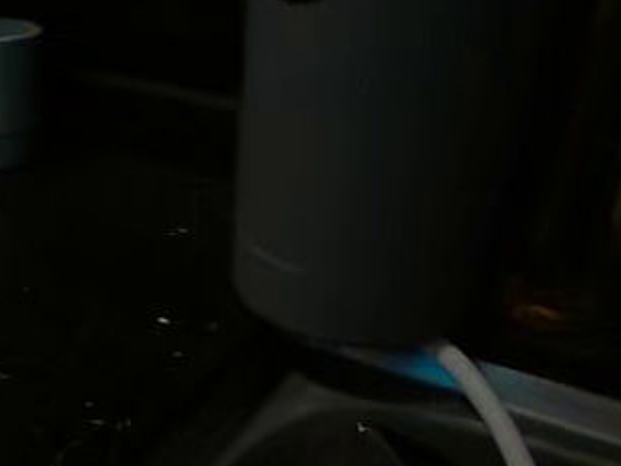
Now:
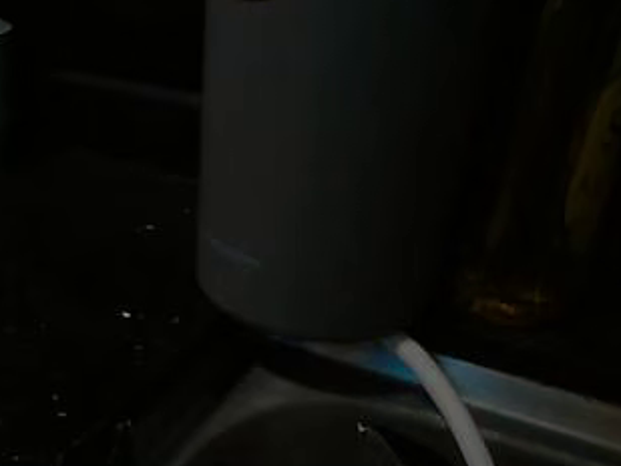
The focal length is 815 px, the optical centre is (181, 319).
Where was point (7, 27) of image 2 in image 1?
[38, 29]
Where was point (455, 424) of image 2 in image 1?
[497, 432]
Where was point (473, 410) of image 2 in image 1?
[516, 418]
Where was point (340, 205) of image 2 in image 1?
[383, 210]
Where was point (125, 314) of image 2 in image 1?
[163, 320]
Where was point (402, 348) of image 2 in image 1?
[443, 354]
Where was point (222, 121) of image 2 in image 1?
[261, 125]
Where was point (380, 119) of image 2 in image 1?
[426, 123]
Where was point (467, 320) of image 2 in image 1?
[508, 326]
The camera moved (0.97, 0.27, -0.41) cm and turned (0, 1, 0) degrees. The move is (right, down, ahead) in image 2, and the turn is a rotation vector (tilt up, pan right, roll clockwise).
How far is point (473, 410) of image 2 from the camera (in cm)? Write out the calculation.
Match in image 1: (516, 418)
Lens distortion: small
Without the rotation = (516, 418) rotated by (0, -1, 0) degrees = (499, 417)
Shift in x = 499 - 473 = 26 px
Pixels from centre = 499 - 181 = 318 px
Depth = (focal length * move right - pixels from centre * move ahead) / shift = (815 * 0.97 - 318 * (-0.41)) / 26 = (790.55 - (-130.38)) / 26 = 920.93 / 26 = 35.4 cm
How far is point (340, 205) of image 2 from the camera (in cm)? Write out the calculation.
Match in image 1: (383, 210)
Lens distortion: small
Without the rotation = (383, 210) rotated by (0, -1, 0) degrees = (368, 210)
Shift in x = 368 - 340 = 28 px
Pixels from centre = 368 - 181 = 187 px
Depth = (focal length * move right - pixels from centre * move ahead) / shift = (815 * 0.97 - 187 * (-0.41)) / 28 = (790.55 - (-76.67)) / 28 = 867.22 / 28 = 31.0 cm
